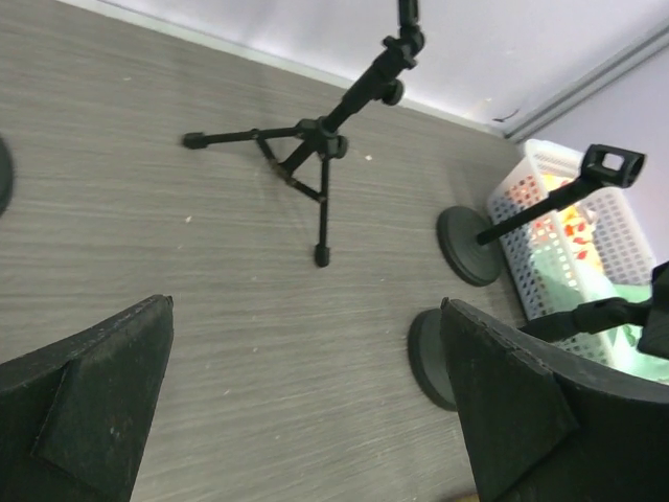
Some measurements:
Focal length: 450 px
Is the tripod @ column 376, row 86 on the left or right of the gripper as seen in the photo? Right.
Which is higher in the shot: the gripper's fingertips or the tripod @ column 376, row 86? The tripod @ column 376, row 86.
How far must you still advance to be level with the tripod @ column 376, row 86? Approx. 24 centimeters.
